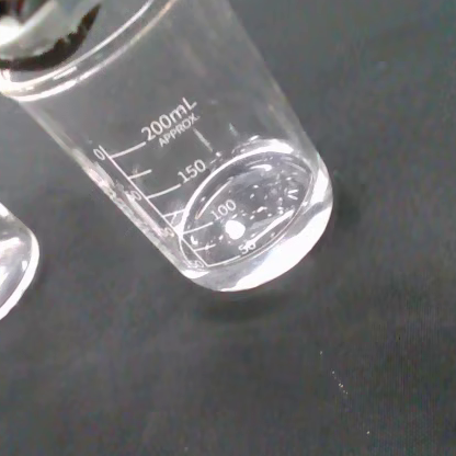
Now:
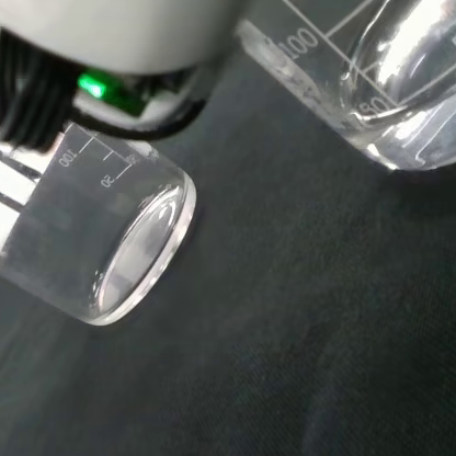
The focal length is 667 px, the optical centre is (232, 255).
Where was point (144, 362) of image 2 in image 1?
[3, 378]
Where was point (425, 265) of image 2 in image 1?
[213, 347]
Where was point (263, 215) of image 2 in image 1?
[103, 285]
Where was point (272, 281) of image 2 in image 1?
[114, 336]
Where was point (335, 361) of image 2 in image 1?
[161, 394]
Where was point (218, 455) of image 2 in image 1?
[82, 445]
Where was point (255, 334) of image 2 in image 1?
[104, 371]
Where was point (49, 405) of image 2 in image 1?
out of view
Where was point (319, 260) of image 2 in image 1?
[148, 329]
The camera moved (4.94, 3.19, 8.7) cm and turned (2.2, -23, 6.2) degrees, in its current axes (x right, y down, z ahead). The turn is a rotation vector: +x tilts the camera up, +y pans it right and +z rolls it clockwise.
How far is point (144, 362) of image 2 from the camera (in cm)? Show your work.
Match in image 1: (3, 378)
Lens distortion: small
Corrected for the turn = (3, 378) rotated by (-2.2, 23, -6.2) degrees = (293, 407)
Parallax in x = 293 - 144 = 149 px
Pixels from centre = 293 - 232 = 61 px
Depth = (focal length * move right - pixels from centre * move ahead) / parallax = (667 * 4.94 - 61 * 8.7) / 149 = (3294.98 - 530.7) / 149 = 2764.28 / 149 = 18.6 cm
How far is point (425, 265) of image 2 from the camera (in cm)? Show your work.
Match in image 1: (213, 347)
Lens distortion: small
Corrected for the turn = (213, 347) rotated by (-2.2, 23, -6.2) degrees = (506, 368)
Parallax in y = 368 - 265 = 103 px
Pixels from centre = 368 - 255 = 113 px
Depth = (focal length * move down - pixels from centre * move ahead) / parallax = (667 * 3.19 - 113 * 8.7) / 103 = (2127.73 - 983.1) / 103 = 1144.63 / 103 = 11.1 cm
